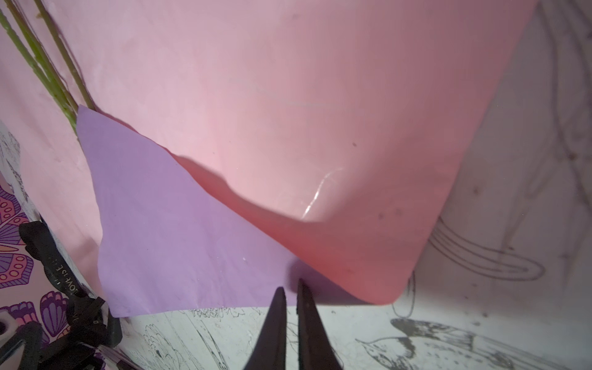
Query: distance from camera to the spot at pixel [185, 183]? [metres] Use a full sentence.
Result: Seen from the camera, the spot at pixel [185, 183] lies at a depth of 0.128 m.
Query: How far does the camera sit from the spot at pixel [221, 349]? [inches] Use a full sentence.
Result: From where the picture was taken, the spot at pixel [221, 349] is about 7.8 in away.
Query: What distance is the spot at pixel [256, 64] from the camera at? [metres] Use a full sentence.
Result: The distance between the lens and the spot at pixel [256, 64] is 0.086 m.
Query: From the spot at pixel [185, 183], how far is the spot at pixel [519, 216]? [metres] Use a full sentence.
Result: The segment joining the spot at pixel [185, 183] and the spot at pixel [519, 216] has a length of 0.149 m.
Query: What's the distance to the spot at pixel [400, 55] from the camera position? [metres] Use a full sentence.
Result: The spot at pixel [400, 55] is at a depth of 0.064 m.
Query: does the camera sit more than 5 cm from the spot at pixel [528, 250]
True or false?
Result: true
